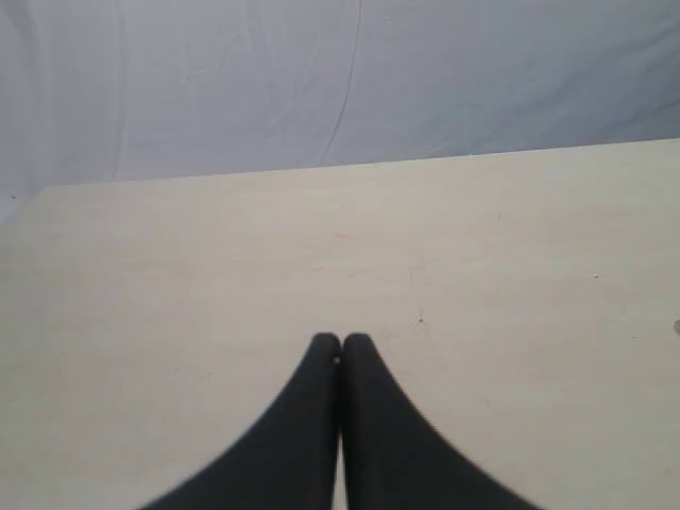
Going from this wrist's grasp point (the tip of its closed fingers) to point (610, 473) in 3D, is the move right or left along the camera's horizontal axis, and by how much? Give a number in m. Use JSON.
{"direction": "right", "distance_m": 0.149}

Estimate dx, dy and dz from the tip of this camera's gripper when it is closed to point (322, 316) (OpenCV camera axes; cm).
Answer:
(-1.5, 3.8, 31.4)

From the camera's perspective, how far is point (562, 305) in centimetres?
41.7

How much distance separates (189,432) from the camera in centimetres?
34.5

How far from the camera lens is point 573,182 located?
0.599 meters

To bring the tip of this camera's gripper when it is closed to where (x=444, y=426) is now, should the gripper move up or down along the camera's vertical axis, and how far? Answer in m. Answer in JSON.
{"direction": "down", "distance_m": 0.090}

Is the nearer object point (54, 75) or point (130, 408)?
point (130, 408)

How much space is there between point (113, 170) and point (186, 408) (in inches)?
22.04

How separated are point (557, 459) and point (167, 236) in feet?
1.441

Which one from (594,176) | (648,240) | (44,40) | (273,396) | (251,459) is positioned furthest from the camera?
(44,40)

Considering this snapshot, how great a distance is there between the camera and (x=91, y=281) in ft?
1.700

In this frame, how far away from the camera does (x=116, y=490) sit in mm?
313

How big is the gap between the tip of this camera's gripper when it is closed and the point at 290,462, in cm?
5.2

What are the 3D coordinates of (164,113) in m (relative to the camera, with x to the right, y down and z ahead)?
(-0.257, -0.175, 0.777)

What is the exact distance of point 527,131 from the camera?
0.792 m

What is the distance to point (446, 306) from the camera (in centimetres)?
42.8

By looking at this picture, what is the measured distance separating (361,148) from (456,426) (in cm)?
54.3

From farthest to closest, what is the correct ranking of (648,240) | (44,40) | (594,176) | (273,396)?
(44,40) > (594,176) > (648,240) > (273,396)

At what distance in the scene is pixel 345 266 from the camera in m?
0.495

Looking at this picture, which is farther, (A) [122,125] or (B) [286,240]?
(A) [122,125]

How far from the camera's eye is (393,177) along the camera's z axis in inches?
25.90

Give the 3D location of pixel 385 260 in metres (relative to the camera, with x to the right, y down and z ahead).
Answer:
(0.045, 0.028, 0.495)

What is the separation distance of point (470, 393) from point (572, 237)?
0.226 metres

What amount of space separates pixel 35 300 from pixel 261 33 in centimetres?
44.6

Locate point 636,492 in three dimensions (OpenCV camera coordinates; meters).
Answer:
(0.160, 0.140, 0.282)

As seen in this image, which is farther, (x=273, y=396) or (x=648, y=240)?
(x=648, y=240)
